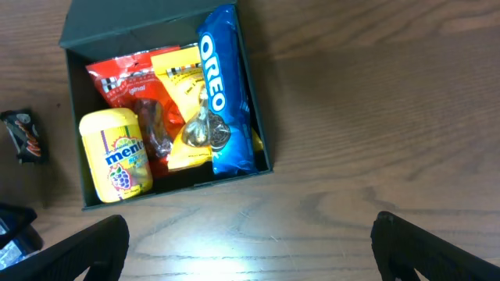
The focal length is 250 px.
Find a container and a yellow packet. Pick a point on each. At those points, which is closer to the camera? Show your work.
Container: at (110, 131), depth: about 24.5 cm
Yellow packet: at (176, 66), depth: about 30.6 cm
Compare the depths: 24.5 < 30.6
Closer to the camera: container
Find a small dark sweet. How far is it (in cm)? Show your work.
Location: (16, 118)
Opposite edges: (13, 111), (34, 162)
Size in pixels = sqrt((34 - 13)^2 + (162 - 111)^2) = 55 px
Physical size: about 7.5 cm
Distance from the camera = focal length * physical size / size in pixels = 250 * 7.5 / 55 = 34.1 cm
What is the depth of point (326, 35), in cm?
33.3
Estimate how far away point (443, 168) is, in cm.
30.4
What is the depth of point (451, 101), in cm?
31.1
